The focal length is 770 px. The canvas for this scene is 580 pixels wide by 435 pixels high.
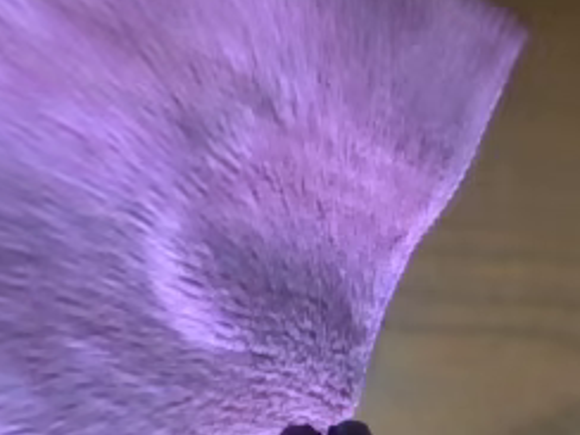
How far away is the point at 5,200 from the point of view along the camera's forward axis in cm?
18.3

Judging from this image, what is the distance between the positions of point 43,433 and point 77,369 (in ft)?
0.064

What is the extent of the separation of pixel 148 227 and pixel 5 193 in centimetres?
3.4

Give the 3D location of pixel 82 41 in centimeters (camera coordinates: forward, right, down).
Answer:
(17.5, -4.7, -4.0)

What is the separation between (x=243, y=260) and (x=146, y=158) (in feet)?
0.109

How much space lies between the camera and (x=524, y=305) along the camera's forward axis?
19.4cm

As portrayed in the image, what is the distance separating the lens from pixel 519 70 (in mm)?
178

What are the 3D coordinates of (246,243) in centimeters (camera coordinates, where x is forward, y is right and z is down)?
(18.6, -1.0, 0.6)

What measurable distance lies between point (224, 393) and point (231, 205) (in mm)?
49

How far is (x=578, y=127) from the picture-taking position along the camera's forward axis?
18.2 cm

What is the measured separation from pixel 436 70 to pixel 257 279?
0.213ft

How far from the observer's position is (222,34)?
0.174 metres

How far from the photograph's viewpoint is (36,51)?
0.176 m

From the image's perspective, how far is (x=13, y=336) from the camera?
192mm

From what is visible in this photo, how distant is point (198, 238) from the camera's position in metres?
0.185

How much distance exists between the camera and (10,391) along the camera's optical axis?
195mm

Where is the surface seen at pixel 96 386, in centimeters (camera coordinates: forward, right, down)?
(19.5, -4.8, 4.2)

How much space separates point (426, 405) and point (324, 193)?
64 millimetres
